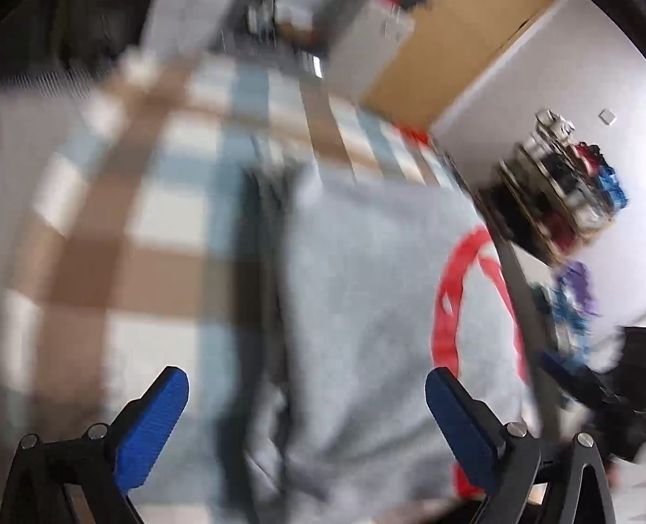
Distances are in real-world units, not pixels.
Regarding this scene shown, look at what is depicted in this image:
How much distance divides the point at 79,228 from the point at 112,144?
0.09 metres

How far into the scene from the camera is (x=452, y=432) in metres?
0.08

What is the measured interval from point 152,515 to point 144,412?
86mm

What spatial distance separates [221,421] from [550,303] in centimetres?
47.0

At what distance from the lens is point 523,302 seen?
0.38 metres

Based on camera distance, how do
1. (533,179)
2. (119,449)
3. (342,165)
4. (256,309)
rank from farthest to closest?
(533,179) > (342,165) > (256,309) > (119,449)

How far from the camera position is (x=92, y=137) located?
0.17 m

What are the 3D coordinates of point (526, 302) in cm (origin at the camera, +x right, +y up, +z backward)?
(33.3, -5.6, -38.0)

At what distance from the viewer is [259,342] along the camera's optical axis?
0.17m

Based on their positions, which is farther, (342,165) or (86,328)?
(342,165)

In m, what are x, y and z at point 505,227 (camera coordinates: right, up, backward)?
(0.924, 0.199, -1.239)

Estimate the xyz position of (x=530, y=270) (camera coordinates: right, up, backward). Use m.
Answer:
(0.361, -0.003, -0.405)

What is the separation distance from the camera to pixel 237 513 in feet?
0.33

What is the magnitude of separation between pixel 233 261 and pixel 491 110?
2159mm

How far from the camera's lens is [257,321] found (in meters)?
0.17

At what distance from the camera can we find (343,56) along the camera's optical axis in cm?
108.6

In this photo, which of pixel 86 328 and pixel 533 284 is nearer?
pixel 86 328

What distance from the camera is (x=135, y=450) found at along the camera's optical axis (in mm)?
54

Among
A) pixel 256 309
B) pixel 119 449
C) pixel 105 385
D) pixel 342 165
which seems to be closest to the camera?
pixel 119 449

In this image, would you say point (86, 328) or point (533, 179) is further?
point (533, 179)

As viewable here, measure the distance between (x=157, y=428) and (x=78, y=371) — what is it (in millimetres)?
83

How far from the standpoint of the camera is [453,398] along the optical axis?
3.34 inches

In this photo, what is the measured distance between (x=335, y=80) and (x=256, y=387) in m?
1.43
